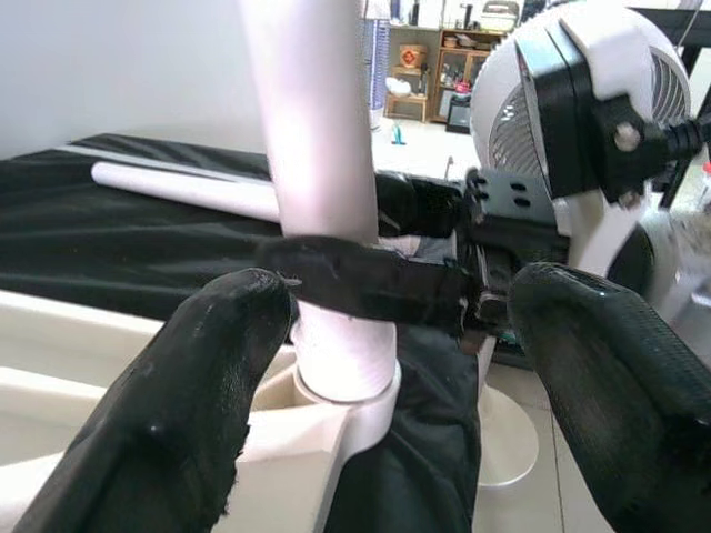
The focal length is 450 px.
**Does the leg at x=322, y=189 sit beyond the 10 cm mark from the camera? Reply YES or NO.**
YES.

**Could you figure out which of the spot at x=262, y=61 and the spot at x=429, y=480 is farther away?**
spot at x=429, y=480

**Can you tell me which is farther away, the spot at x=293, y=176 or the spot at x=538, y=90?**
spot at x=293, y=176

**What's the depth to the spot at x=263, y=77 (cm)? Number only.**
13.7

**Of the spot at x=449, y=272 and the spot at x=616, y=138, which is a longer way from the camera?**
spot at x=449, y=272

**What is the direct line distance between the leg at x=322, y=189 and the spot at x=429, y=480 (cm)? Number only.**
17.1

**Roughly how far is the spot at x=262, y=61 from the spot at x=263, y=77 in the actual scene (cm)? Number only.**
0.4

